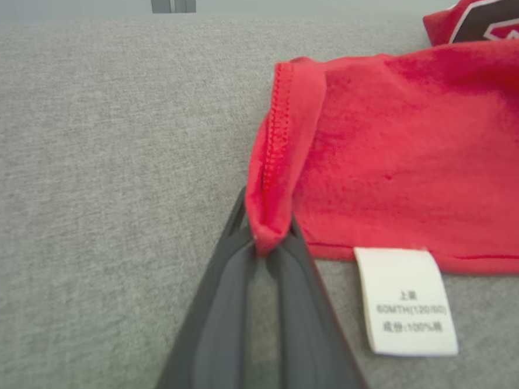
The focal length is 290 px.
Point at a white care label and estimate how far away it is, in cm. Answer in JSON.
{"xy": [408, 302], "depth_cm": 8.6}
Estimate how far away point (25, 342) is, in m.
0.073
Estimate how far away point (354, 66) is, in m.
0.129
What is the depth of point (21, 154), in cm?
11.1
